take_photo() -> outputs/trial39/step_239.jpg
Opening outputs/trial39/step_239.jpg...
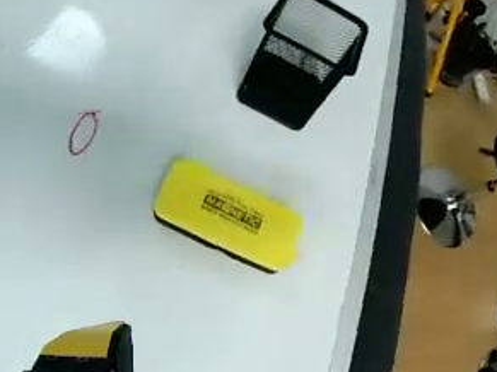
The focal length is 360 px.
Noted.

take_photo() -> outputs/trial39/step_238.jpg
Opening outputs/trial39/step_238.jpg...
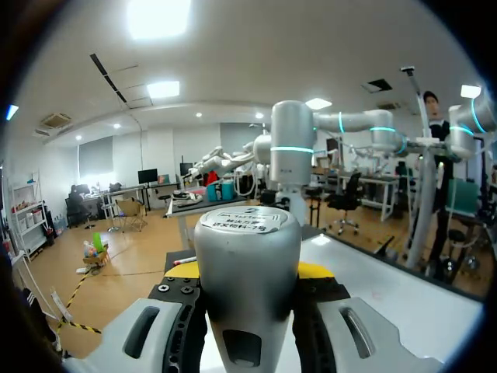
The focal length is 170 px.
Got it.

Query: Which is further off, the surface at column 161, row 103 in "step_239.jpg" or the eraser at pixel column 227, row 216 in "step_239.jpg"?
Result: the surface at column 161, row 103 in "step_239.jpg"
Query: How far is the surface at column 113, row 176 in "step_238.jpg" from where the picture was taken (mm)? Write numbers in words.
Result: three thousand five hundred forty-four millimetres
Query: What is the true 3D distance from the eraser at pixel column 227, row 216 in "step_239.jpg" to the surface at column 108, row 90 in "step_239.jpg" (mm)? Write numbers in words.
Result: one hundred fifty-nine millimetres
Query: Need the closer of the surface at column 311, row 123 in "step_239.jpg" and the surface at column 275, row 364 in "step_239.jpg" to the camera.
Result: the surface at column 275, row 364 in "step_239.jpg"
